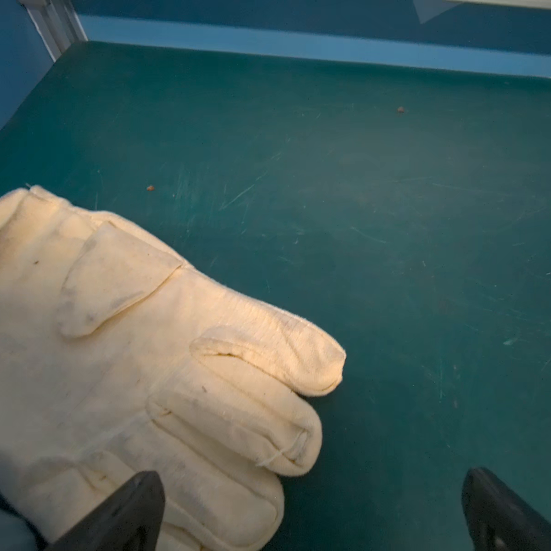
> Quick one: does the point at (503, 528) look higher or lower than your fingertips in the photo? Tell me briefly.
The point at (503, 528) is lower in the photo.
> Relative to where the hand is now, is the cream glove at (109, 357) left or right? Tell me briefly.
To reach the cream glove at (109, 357), the hand has to go left.
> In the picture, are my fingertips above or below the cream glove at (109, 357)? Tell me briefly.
The fingertips appear below the cream glove at (109, 357) in the picture.
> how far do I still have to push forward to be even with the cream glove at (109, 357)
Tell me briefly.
The gripper's remaining advance to be level with the cream glove at (109, 357) is 7.3 cm.
